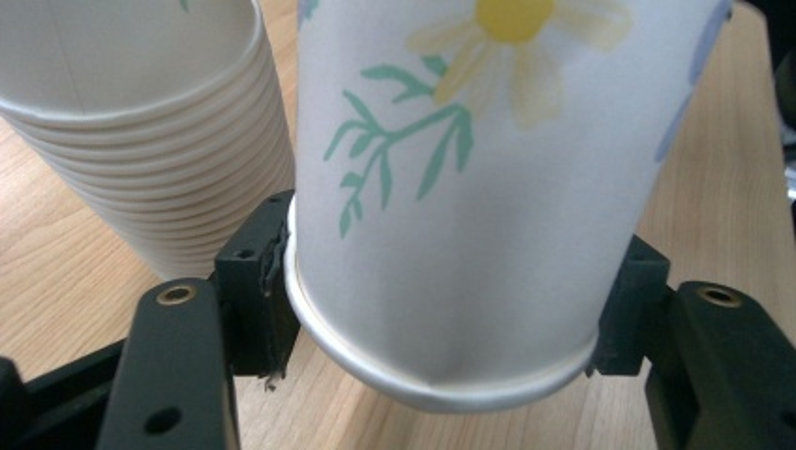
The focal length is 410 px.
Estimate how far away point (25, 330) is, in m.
0.159
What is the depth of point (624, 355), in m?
0.077
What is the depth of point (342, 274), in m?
0.063
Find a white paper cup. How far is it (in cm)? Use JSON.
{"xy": [487, 122], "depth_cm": 4.7}
